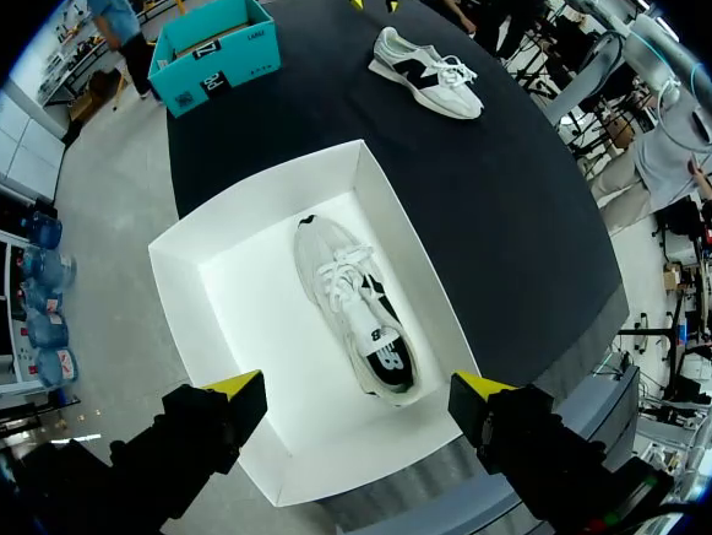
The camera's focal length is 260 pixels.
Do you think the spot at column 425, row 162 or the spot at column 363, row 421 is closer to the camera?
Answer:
the spot at column 363, row 421
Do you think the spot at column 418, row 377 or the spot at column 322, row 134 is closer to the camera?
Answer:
the spot at column 418, row 377
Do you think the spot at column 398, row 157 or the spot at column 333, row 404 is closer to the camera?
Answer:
the spot at column 333, row 404
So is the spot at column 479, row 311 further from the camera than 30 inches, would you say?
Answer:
no
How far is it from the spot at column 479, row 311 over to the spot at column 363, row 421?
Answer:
10.8 inches
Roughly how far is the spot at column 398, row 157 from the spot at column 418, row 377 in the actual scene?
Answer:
14.8 inches
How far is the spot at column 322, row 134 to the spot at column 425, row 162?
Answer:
8.0 inches
